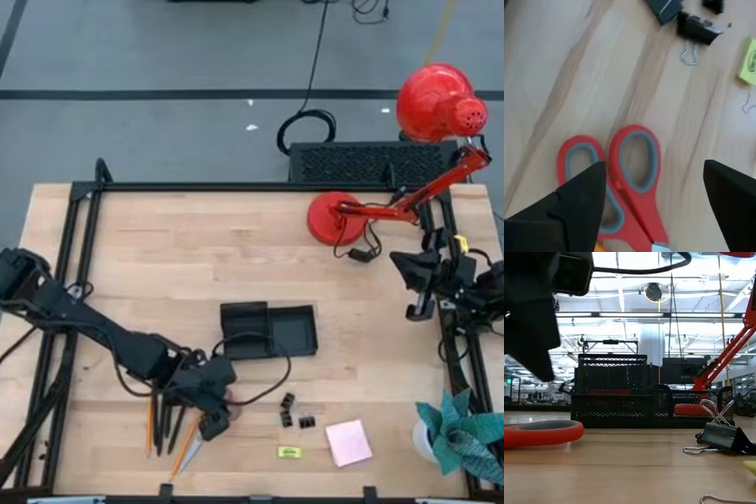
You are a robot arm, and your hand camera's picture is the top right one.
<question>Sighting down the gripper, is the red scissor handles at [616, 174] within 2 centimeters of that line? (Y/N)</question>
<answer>N.</answer>
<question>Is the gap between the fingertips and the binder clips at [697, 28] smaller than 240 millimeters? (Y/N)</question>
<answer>Y.</answer>
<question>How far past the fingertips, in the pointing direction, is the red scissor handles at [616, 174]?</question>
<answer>Around 4.2 centimeters.</answer>
